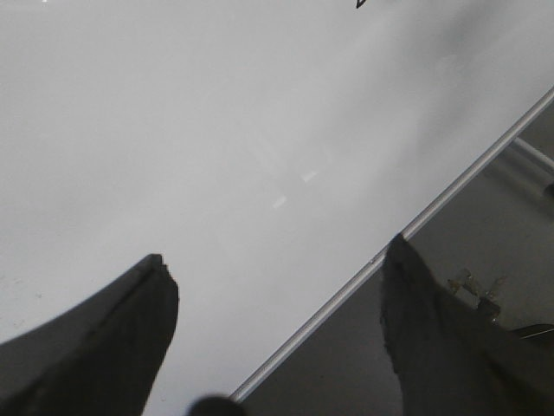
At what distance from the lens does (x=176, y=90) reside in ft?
1.02

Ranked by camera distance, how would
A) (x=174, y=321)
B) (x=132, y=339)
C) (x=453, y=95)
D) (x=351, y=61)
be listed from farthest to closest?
(x=453, y=95) → (x=351, y=61) → (x=174, y=321) → (x=132, y=339)

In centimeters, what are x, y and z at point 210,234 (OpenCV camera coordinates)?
(-5.8, 3.9, 36.5)

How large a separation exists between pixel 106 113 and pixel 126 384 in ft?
0.80

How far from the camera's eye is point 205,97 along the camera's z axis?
0.32m

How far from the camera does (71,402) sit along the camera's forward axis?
6.8cm

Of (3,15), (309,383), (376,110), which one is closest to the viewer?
(3,15)

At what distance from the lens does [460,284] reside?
3.711 feet

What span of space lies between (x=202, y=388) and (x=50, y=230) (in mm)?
219

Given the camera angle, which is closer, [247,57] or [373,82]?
[247,57]

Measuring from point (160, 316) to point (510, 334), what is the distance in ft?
0.25

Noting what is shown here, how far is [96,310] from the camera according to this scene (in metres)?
0.08

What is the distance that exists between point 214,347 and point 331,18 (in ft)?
1.04

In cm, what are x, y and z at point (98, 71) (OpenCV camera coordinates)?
(-11.9, -7.7, 28.3)

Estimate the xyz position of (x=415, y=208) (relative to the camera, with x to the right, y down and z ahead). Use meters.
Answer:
(0.155, 0.022, 0.480)

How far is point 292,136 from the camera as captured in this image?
1.224 ft

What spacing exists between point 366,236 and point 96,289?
0.27 meters

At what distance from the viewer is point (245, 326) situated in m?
0.42

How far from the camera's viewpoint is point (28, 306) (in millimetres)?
311

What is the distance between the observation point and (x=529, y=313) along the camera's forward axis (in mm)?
1076

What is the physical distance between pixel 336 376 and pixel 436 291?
3.617 ft

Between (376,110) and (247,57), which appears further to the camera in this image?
(376,110)

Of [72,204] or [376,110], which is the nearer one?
[72,204]
